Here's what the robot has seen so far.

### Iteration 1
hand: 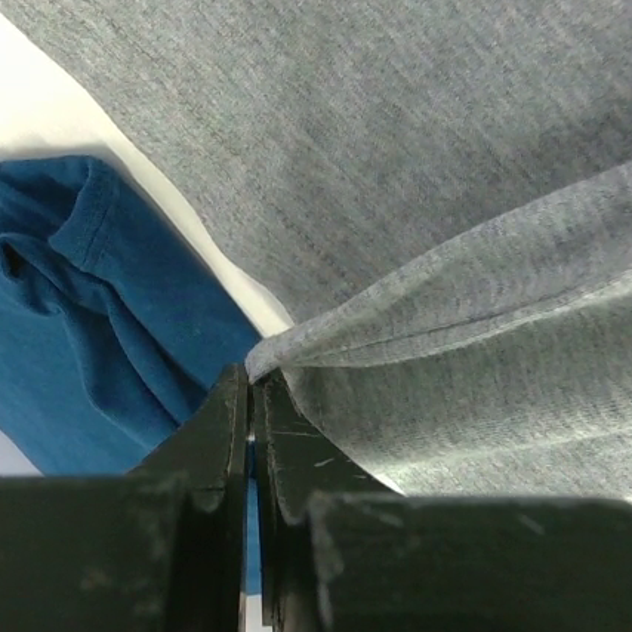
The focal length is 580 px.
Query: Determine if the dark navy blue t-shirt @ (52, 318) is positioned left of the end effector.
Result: Yep

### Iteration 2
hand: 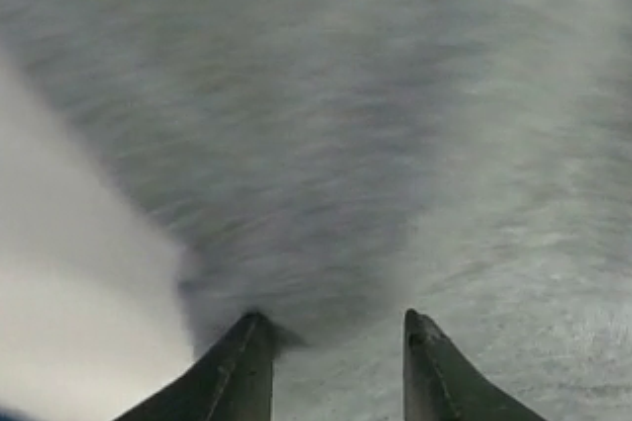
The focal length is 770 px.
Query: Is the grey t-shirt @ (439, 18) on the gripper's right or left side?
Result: Right
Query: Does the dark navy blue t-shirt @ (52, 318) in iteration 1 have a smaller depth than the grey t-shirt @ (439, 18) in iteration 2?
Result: Nope
